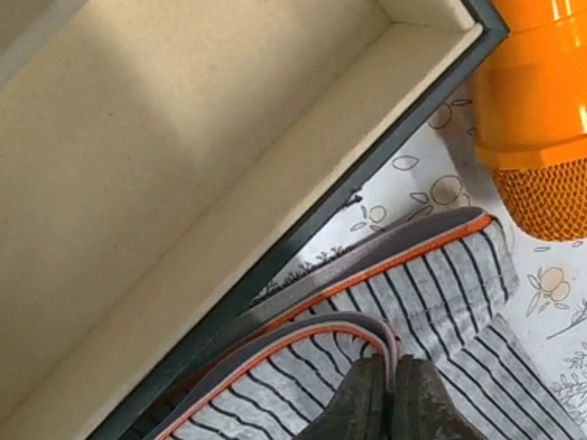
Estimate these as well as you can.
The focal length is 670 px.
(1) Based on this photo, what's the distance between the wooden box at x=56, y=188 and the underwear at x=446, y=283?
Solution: around 111 mm
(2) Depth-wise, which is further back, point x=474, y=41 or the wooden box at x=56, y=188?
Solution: the wooden box at x=56, y=188
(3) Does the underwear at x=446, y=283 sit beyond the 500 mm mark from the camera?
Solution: no
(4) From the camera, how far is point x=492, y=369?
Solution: around 235 mm
